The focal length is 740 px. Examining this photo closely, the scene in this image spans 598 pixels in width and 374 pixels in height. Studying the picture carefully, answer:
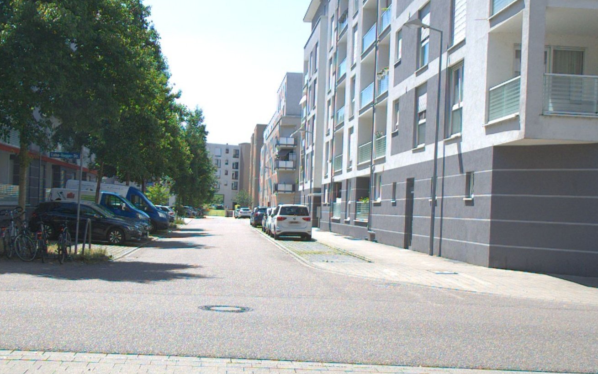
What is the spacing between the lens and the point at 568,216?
743 inches

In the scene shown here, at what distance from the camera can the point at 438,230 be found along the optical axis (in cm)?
2496

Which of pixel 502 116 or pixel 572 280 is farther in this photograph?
pixel 502 116

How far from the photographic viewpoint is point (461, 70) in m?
23.7

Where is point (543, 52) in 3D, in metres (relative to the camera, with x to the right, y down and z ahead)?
(5.85, -3.06, 18.23)

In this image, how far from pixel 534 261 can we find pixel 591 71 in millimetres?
5672

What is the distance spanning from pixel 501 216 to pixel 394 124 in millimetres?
12765

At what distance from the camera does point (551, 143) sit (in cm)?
1921

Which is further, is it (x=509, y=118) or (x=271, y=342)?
(x=509, y=118)

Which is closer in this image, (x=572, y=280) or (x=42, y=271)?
(x=42, y=271)

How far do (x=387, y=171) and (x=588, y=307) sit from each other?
65.2 feet

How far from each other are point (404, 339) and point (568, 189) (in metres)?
11.8

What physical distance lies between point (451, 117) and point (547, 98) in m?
6.21

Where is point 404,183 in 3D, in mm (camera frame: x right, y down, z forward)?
(4183, -131, 29724)

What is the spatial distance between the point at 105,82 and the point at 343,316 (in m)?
13.3

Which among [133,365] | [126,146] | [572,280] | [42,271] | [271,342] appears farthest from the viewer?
[126,146]

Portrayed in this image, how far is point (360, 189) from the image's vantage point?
40322 mm

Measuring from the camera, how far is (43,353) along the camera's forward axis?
6874 millimetres

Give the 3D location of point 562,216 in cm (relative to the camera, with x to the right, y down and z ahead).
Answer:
(659, 70, 1895)

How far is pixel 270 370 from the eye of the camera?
22.2 feet

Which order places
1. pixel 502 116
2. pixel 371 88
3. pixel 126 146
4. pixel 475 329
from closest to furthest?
pixel 475 329, pixel 502 116, pixel 126 146, pixel 371 88

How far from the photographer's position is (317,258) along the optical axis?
2185cm

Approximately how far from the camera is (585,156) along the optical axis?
1868 centimetres
